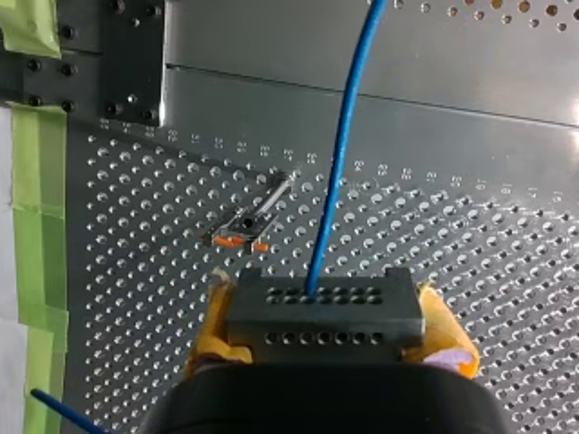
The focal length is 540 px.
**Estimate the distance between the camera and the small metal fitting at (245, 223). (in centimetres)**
35.0 centimetres

